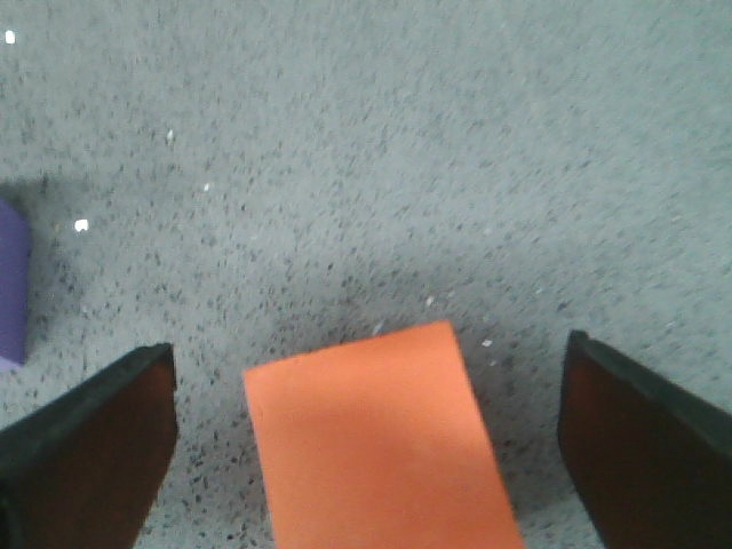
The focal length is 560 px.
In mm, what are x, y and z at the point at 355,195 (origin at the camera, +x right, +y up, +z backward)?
(-5, 24, -245)

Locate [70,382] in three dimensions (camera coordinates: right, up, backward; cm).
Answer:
(-10.7, -4.8, -20.4)

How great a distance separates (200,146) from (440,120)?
11.1 cm

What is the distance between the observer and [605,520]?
8.7 centimetres

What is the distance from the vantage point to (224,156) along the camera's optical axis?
9.81 inches

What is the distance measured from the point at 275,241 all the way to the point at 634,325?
5.88 inches

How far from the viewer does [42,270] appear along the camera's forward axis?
8.73 inches

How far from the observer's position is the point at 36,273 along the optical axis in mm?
221

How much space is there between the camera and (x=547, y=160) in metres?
0.258

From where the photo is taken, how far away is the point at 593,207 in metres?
0.249

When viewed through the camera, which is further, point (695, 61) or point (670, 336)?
point (695, 61)

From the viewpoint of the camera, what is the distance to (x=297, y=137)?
0.839 ft

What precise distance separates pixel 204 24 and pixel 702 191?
0.818ft

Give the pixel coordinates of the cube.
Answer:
(378, 439)

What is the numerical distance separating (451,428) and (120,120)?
200 mm

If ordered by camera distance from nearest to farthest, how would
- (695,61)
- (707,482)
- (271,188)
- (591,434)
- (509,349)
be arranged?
(707,482) < (591,434) < (509,349) < (271,188) < (695,61)

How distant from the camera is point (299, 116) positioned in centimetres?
26.1

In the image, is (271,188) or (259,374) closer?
(259,374)
